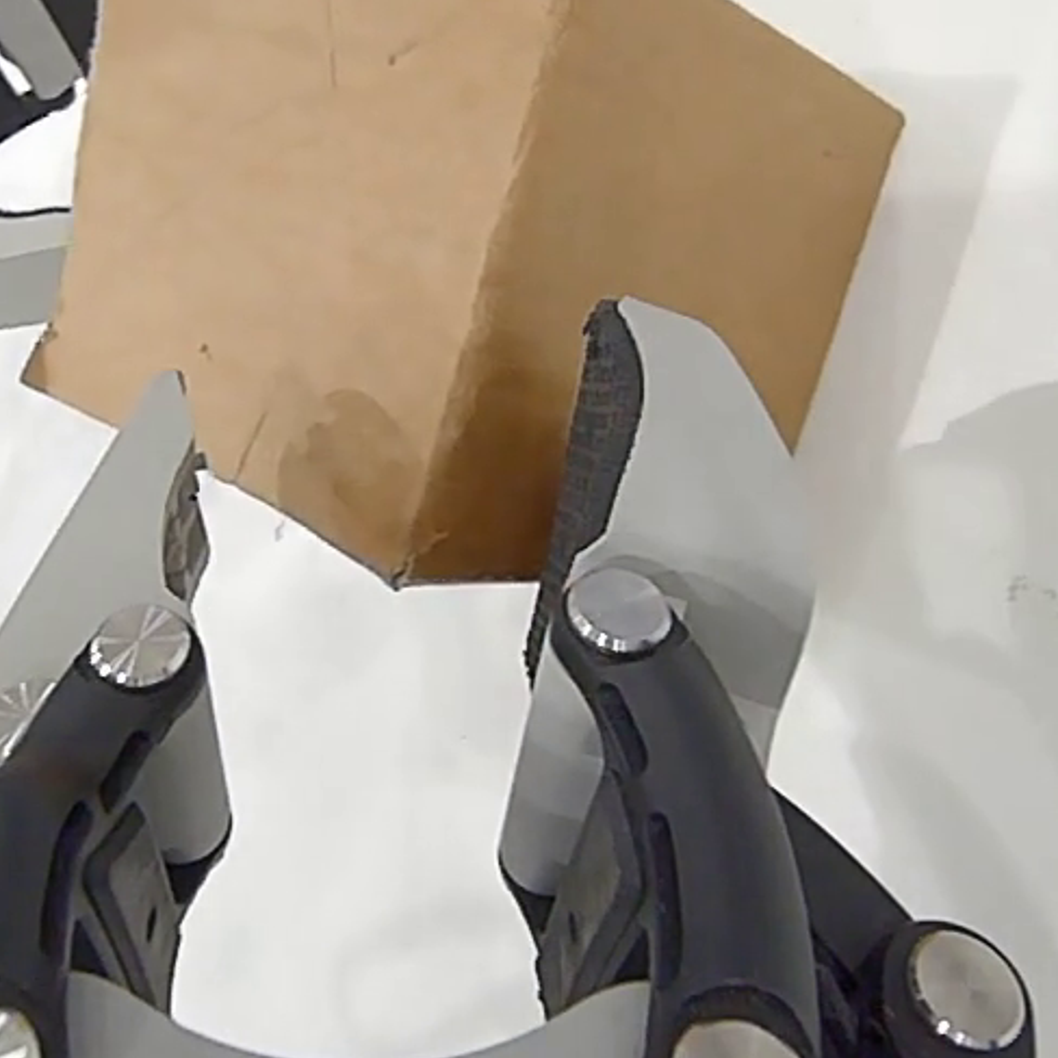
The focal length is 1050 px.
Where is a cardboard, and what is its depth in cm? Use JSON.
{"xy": [367, 163], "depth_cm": 13.2}
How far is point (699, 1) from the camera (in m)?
0.124
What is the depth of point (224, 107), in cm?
15.0
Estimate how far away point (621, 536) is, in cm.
8.9
